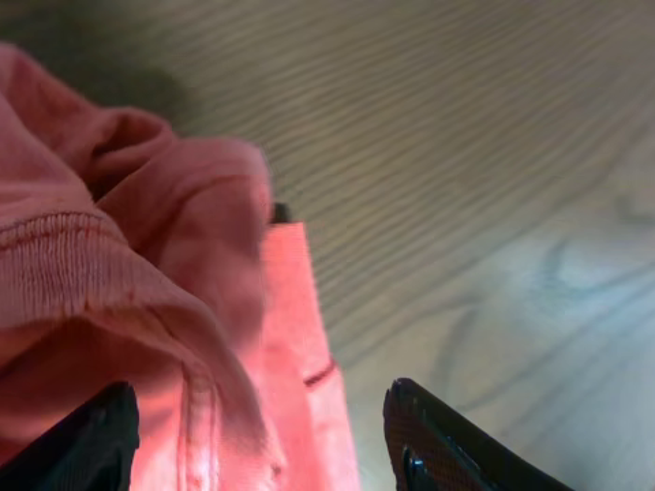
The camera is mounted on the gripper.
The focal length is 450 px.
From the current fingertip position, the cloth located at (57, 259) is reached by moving 42 mm left, 29 mm up and 12 mm forward.
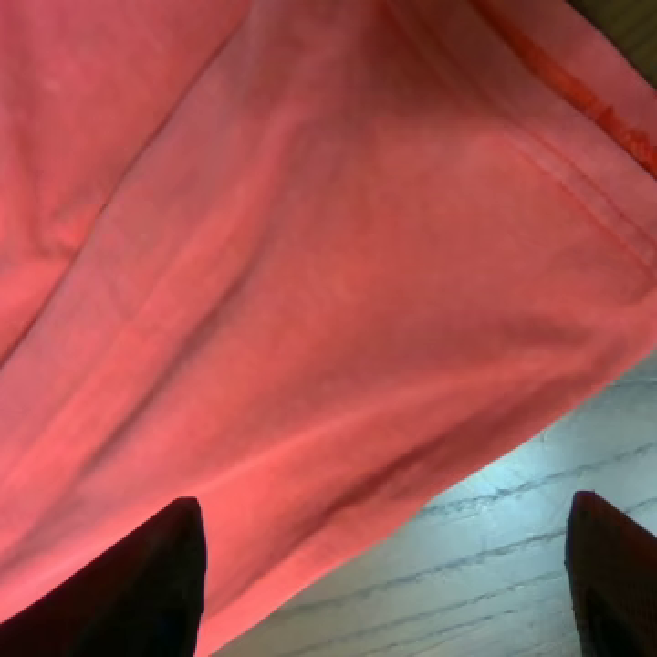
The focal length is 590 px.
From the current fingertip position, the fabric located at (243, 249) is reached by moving 50 mm left, 8 mm up and 132 mm forward.
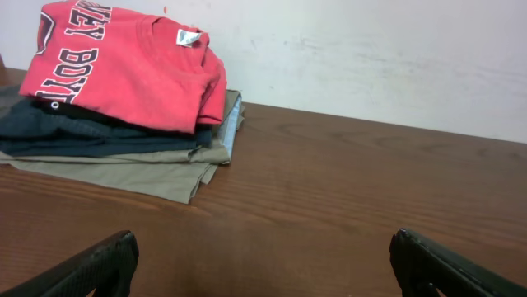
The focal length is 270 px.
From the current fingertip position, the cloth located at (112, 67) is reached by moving 191 mm left, 18 mm up and 271 mm forward.
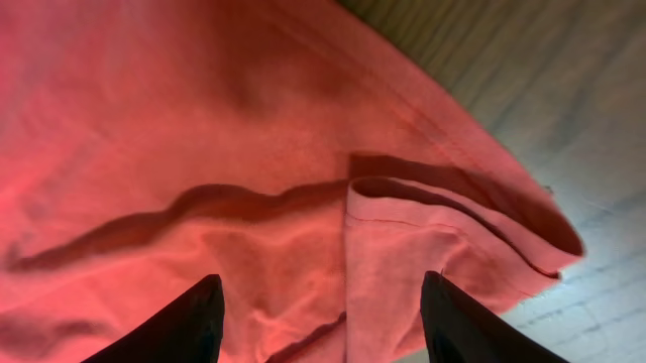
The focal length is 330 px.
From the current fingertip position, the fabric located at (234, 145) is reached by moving 40 mm left, 22 mm up and 74 mm forward.
